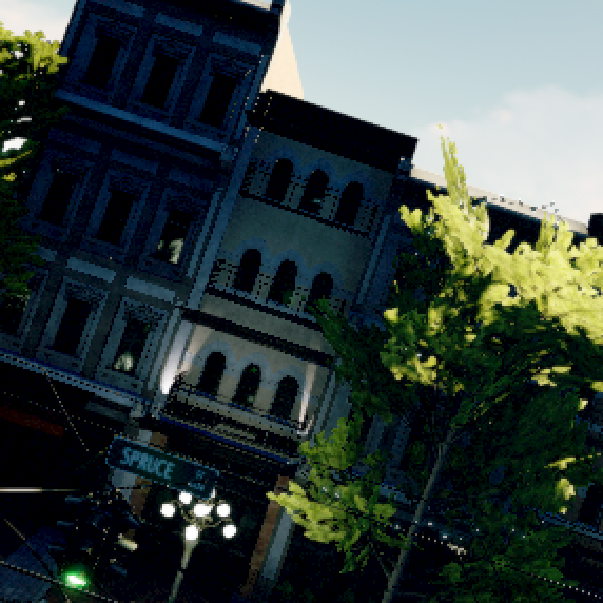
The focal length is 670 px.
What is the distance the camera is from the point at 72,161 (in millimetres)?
17916

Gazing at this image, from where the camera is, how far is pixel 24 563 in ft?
53.2

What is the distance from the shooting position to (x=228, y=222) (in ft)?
57.8

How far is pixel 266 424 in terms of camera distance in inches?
702

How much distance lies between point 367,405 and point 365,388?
49 cm

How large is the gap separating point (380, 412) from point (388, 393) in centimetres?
100

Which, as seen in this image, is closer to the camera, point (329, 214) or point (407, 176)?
point (407, 176)

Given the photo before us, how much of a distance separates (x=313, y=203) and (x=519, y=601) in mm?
10072

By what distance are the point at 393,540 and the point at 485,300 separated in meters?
4.82

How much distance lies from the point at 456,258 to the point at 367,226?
18.3ft

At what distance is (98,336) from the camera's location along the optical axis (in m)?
17.7

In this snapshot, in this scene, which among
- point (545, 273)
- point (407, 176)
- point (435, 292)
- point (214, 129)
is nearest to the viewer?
point (545, 273)

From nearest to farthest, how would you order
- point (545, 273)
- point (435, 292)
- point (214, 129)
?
point (545, 273) < point (435, 292) < point (214, 129)

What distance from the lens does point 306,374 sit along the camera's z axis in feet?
58.0

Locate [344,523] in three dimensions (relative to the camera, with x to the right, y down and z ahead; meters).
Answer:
(0.84, 4.04, 13.04)

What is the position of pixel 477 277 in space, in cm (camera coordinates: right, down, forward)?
(274, -41, 1033)

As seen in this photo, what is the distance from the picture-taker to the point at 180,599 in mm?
16813

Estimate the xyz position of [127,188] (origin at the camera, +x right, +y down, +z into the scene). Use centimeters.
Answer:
(-456, -305, 1792)

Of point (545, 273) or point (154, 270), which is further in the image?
point (154, 270)

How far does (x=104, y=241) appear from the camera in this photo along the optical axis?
59.4 feet

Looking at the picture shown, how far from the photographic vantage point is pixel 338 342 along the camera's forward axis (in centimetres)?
1371

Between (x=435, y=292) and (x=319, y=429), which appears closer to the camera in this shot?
(x=435, y=292)

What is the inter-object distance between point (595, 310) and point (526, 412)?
5397 millimetres
